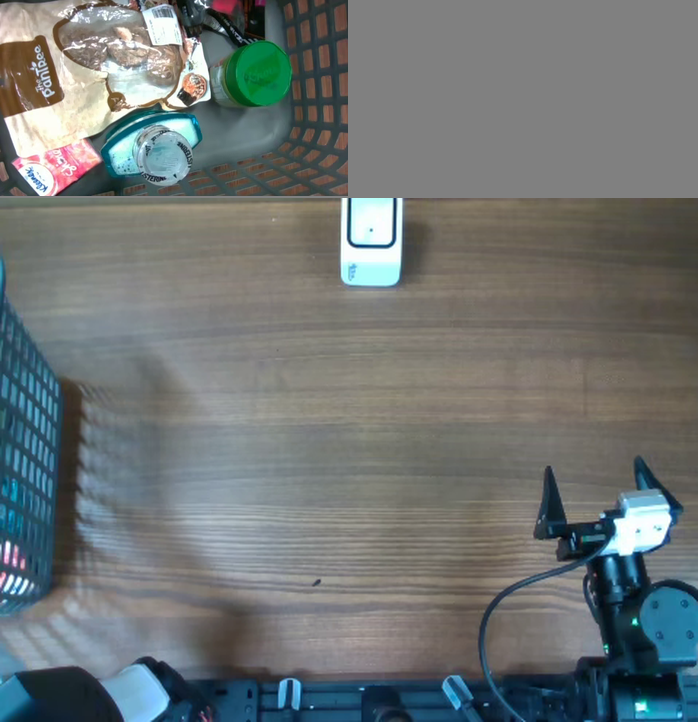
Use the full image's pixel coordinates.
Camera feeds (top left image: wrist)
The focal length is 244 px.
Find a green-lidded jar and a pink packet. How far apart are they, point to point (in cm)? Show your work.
Green-lidded jar: at (253, 73), depth ≈ 24.2 cm
Pink packet: at (55, 167), depth ≈ 25.0 cm
Difference in the image plane ≈ 22.3 cm
Depth difference = 25.0 − 24.2 = 0.8 cm
Distance = √(difference in the image plane² + depth difference²) = √(22.3² + 0.8²) = 22.3 cm
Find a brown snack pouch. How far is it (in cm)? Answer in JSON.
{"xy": [47, 70], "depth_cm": 23.8}
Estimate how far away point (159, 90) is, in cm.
27.8
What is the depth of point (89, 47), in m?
0.249
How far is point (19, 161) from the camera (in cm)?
24.1
